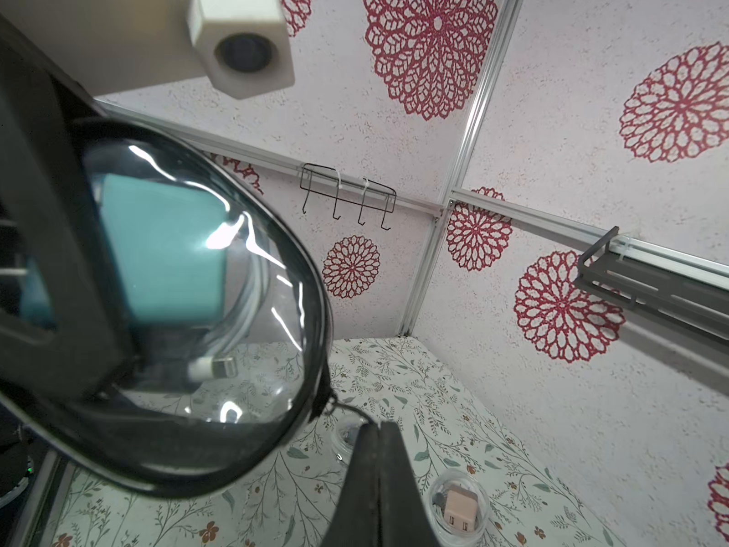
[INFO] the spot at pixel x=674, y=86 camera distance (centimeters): 47.6
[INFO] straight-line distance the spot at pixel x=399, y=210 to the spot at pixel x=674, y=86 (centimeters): 55.9
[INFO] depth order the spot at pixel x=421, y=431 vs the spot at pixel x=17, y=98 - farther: spot at pixel x=421, y=431
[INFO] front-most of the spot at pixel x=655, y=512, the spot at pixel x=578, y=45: spot at pixel x=655, y=512
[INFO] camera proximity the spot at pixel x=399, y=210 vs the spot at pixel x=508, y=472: spot at pixel x=508, y=472
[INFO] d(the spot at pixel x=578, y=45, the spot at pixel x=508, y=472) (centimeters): 80.5
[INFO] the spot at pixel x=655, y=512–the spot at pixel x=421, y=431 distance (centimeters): 38.3
